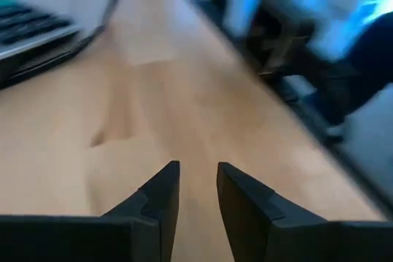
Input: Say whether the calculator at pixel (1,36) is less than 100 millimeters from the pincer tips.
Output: nope
